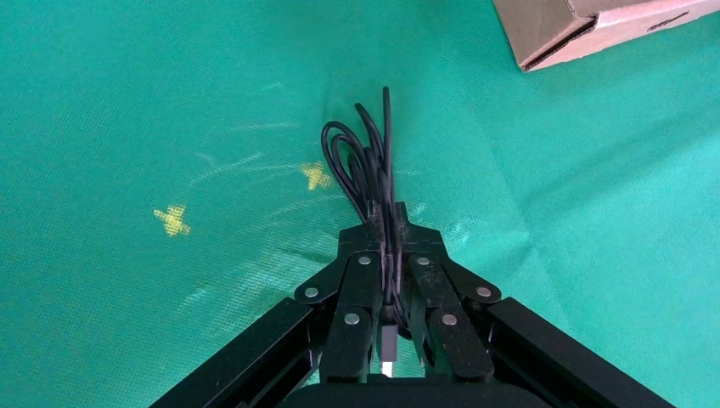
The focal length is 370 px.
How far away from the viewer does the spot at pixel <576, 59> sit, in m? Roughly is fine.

0.22 m

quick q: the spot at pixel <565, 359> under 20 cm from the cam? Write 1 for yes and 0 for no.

1

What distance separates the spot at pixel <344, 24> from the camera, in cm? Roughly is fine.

19 cm

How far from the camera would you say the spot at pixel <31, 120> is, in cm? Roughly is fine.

17 cm

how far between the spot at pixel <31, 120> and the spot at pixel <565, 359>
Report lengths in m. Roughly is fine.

0.22 m

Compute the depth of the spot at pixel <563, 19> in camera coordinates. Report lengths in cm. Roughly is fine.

17 cm

